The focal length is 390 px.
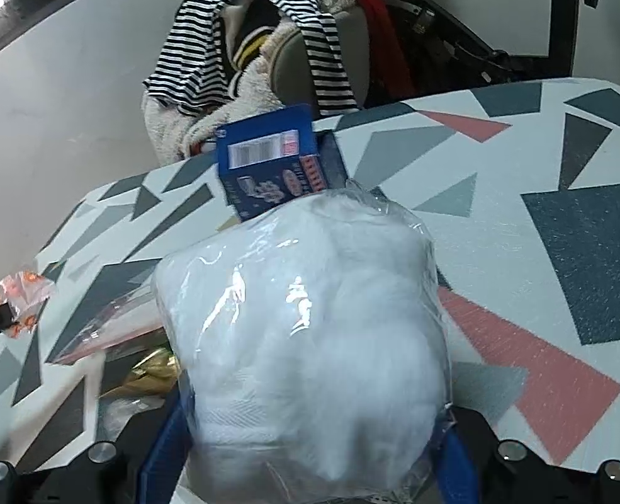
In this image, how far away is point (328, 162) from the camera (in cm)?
25.2

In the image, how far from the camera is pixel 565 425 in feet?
0.44

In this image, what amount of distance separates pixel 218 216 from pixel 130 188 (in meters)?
0.32

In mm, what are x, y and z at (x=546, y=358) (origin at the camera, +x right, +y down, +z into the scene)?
(119, 51, 164)

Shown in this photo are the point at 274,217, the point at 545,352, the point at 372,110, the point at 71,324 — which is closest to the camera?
the point at 274,217

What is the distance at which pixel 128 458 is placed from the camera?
0.229ft

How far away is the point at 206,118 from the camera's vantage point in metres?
0.86

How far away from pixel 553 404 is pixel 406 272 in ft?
0.37

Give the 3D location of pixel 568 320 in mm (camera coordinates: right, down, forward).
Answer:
(140, 35, 173)

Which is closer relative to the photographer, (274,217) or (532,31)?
(274,217)

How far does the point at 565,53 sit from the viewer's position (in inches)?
25.19

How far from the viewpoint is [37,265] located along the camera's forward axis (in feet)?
1.78

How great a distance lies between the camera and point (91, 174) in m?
1.04

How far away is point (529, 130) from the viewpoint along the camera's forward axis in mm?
331

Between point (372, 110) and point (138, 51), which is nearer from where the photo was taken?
point (372, 110)

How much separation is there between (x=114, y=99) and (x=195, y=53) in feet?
1.17

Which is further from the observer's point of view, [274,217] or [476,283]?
[476,283]

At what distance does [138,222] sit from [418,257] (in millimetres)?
464

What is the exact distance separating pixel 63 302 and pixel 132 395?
28.3 centimetres

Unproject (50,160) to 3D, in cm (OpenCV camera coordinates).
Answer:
(-77.5, -28.9, 95.0)

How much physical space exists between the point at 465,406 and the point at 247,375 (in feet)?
0.40

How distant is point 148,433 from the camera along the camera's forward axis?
79 millimetres

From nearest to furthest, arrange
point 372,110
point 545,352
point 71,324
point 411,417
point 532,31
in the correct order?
point 411,417, point 545,352, point 71,324, point 372,110, point 532,31
